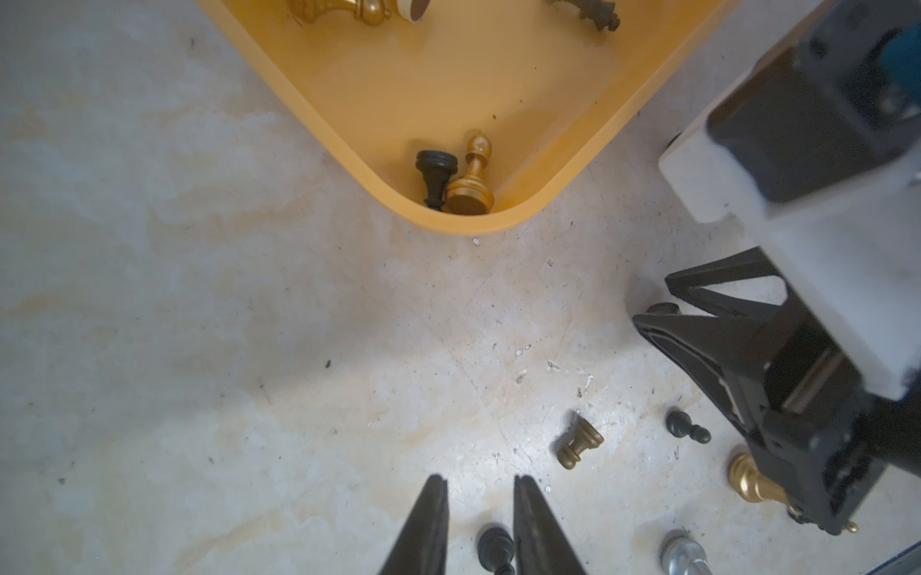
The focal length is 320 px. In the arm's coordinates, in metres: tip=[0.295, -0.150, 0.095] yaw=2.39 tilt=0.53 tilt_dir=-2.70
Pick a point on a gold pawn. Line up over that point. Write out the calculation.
Gold pawn: pixel (471, 184)
Where the gripper would land: (435, 400)
Gap right in the picture: about 0.013 m
Gap up in the picture: about 0.101 m
Picture right, in the arm's axes = (cos(yaw), sin(yaw)) = (cos(2.39), sin(2.39)) = (-0.731, 0.683)
Picture up, in the arm's axes = (-sin(yaw), cos(yaw)) = (-0.683, -0.731)
Move = gap right * picture right + gap up * picture up = 0.013 * (-0.731, 0.683) + 0.101 * (-0.683, -0.731) = (-0.078, -0.065) m
Target = tip + move = (0.295, -0.150) + (-0.078, -0.065) = (0.217, -0.215) m
Length of the move = sqrt((-0.078)^2 + (-0.065)^2) = 0.102 m
Lined up already (within 0.02 m)? 0.102 >= 0.02, so no
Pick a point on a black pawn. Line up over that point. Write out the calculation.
Black pawn: pixel (436, 174)
Where the gripper would land: (435, 400)
Gap right in the picture: about -0.002 m
Gap up in the picture: about 0.108 m
Picture right, in the arm's axes = (cos(yaw), sin(yaw)) = (cos(2.39), sin(2.39)) = (-0.731, 0.683)
Picture up, in the arm's axes = (-sin(yaw), cos(yaw)) = (-0.683, -0.731)
Move = gap right * picture right + gap up * picture up = -0.002 * (-0.731, 0.683) + 0.108 * (-0.683, -0.731) = (-0.072, -0.080) m
Target = tip + move = (0.295, -0.150) + (-0.072, -0.080) = (0.223, -0.230) m
Length of the move = sqrt((-0.072)^2 + (-0.080)^2) = 0.108 m
Lined up already (within 0.02 m)? 0.108 >= 0.02, so no
